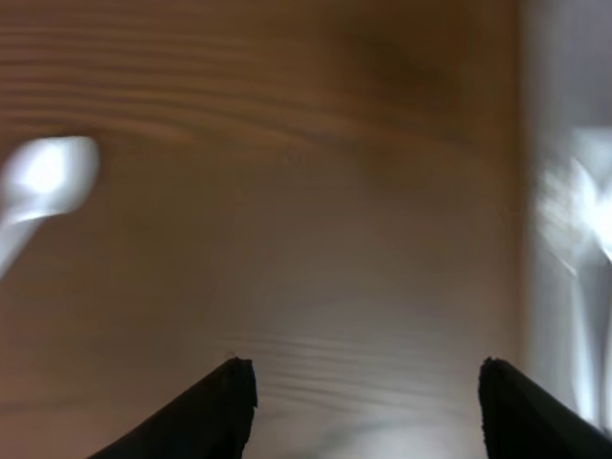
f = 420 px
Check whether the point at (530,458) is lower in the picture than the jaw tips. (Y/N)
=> Y
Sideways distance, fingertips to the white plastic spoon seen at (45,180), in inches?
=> 8.3 in left
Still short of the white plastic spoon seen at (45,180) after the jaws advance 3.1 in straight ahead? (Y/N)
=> Y
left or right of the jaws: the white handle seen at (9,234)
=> Left
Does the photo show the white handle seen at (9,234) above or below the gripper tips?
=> Above
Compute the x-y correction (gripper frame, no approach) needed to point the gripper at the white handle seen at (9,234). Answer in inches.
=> 9.6 in left; 2.2 in down
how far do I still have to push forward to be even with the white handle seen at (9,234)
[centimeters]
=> 18.7 cm
